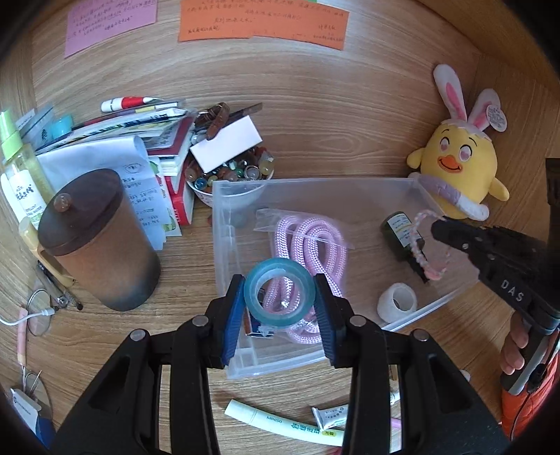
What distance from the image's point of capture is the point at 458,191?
0.239m

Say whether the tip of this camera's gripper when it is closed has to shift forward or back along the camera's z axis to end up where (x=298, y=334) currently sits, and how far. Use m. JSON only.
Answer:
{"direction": "forward", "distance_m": 0.024}

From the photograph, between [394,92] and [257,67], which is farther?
[394,92]

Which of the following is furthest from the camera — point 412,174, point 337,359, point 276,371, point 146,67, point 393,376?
point 412,174

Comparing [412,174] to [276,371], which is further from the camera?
[412,174]

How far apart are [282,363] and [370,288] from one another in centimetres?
15.4

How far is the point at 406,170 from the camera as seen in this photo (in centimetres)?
38.6

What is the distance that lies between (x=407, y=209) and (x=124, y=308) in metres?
0.367

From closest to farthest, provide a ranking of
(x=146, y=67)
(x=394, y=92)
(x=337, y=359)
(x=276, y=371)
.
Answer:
(x=337, y=359) → (x=276, y=371) → (x=146, y=67) → (x=394, y=92)

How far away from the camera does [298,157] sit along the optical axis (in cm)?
32.3

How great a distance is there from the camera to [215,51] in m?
0.185

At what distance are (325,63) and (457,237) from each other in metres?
0.257

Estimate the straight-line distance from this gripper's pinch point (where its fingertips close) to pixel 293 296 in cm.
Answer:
4.0

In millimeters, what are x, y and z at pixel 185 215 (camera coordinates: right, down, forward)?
(-106, -12, 226)

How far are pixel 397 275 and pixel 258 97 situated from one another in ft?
0.940

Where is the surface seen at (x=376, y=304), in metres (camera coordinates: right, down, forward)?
(0.103, 0.083, 0.202)

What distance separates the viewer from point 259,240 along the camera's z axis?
0.246 metres

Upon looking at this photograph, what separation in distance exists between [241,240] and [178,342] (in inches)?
7.22

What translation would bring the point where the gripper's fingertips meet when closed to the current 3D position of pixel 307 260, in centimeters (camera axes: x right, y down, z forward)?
(2.4, -0.6, 5.2)

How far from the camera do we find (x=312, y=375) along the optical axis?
0.152 m

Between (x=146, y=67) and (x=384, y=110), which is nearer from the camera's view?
(x=146, y=67)

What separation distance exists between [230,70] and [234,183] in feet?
0.503

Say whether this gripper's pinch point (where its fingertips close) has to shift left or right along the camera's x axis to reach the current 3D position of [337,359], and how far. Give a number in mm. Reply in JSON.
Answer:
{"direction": "right", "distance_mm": 21}

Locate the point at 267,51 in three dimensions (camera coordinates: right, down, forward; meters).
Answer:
(-0.015, -0.214, 0.199)

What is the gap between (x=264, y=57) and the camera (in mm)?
205

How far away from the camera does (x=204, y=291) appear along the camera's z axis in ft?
0.650

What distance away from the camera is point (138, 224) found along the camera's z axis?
0.163 metres
